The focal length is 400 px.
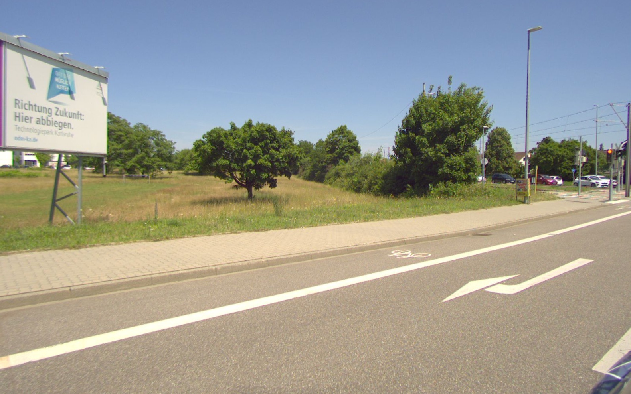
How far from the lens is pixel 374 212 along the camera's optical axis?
13716 millimetres

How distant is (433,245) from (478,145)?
27.8 m

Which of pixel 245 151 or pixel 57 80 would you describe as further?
pixel 245 151

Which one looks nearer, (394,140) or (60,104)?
(60,104)

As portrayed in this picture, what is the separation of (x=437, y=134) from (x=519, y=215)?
73.7 feet

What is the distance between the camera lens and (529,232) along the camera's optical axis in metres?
11.5

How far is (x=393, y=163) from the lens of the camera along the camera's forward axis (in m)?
48.2

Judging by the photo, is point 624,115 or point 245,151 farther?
point 624,115

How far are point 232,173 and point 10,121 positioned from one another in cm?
1791

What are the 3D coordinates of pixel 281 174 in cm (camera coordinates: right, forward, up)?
(-294, 3464, 189)

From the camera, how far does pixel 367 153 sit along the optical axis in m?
56.8

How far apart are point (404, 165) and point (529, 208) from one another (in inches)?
894

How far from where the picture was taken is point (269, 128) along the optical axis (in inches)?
1205

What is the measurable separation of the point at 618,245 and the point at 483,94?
27.9 metres

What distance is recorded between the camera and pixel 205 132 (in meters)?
28.8

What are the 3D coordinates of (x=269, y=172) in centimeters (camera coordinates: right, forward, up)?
(-430, 3671, 222)

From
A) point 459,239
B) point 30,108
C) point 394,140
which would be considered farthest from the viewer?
point 394,140

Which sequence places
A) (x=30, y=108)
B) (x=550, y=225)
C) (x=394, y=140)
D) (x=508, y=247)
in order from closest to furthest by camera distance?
(x=508, y=247)
(x=550, y=225)
(x=30, y=108)
(x=394, y=140)

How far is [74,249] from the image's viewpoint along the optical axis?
6910mm

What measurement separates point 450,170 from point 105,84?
27.4 meters

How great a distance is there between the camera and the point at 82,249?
22.5 ft

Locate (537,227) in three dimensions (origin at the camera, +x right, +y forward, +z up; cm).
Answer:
(686, 1263, -91)

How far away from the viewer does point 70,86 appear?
1683 centimetres
